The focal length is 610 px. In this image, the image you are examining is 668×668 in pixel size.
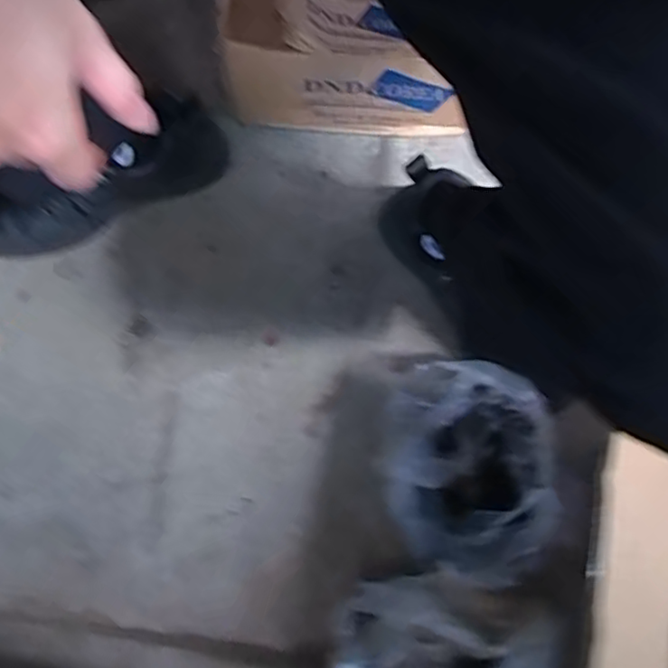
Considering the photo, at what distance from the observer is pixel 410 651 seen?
22.16 inches

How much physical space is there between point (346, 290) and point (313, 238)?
0.071 metres

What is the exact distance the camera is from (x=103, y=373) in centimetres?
66.6

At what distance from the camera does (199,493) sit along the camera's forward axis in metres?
0.625

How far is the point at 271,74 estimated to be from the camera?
0.601 meters

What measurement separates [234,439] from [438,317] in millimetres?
247

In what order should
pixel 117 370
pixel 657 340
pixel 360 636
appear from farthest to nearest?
pixel 117 370, pixel 360 636, pixel 657 340

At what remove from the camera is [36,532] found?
627 millimetres

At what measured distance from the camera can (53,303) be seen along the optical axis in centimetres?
68.2

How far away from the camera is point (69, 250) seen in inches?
26.82

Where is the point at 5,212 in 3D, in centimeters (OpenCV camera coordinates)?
(-34.1, -12.6, 64.1)

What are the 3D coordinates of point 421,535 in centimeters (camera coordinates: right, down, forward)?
(8.2, 18.9, 57.6)

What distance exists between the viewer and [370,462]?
23.58 inches

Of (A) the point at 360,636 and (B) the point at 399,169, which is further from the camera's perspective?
(B) the point at 399,169

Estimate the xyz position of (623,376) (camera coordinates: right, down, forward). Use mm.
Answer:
(139, 20, 294)

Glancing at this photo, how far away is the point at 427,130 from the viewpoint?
0.681 metres

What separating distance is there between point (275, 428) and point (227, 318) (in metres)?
0.129

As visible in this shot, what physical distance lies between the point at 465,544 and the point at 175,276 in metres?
0.408

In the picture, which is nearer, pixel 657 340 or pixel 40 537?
pixel 657 340

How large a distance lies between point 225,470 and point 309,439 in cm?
9.1

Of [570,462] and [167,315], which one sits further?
[167,315]

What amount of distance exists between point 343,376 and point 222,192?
0.248m

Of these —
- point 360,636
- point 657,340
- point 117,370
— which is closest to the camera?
point 657,340
